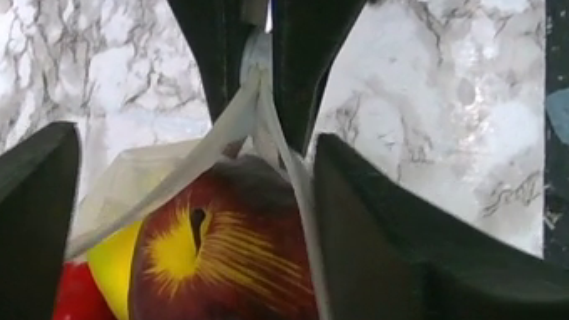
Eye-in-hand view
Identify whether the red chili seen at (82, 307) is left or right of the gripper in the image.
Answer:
Left.
